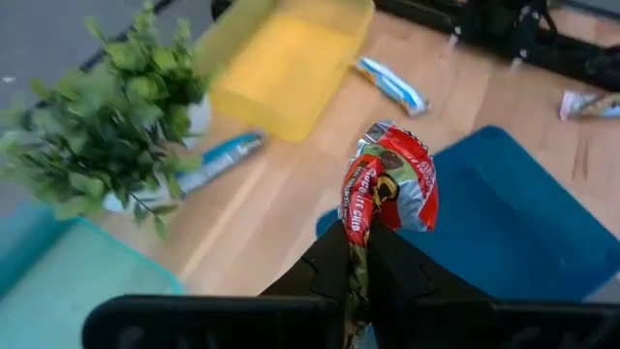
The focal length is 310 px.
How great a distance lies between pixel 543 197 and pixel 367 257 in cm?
36.7

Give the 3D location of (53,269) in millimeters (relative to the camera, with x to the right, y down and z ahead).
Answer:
(-288, 103, 345)

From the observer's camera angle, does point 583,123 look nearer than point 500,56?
Yes

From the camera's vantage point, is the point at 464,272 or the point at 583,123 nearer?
the point at 464,272

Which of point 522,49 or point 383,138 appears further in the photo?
point 522,49

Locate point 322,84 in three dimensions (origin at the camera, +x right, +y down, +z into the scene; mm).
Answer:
(14, -145, 489)

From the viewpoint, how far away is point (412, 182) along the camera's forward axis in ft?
0.35

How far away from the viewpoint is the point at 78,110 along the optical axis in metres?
0.26

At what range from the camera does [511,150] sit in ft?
1.20

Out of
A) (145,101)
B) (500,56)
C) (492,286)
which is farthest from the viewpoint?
(500,56)

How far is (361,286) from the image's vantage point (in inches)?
3.46

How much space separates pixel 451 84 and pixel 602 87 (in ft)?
0.80

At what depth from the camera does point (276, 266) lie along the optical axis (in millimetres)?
361

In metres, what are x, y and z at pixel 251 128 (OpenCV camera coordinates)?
(-0.088, -0.070, 0.448)

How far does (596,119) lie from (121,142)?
25.13 inches

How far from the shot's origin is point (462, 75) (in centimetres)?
50.6

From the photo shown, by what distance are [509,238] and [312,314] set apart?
422mm

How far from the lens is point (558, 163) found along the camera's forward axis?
1.414 ft

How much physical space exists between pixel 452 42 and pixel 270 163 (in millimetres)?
387

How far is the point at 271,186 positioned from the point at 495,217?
0.937 feet

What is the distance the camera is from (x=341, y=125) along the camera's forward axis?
45.8cm

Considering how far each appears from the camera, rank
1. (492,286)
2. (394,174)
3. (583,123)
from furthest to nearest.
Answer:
(583,123) > (492,286) > (394,174)

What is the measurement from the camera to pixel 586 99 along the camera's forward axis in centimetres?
47.9
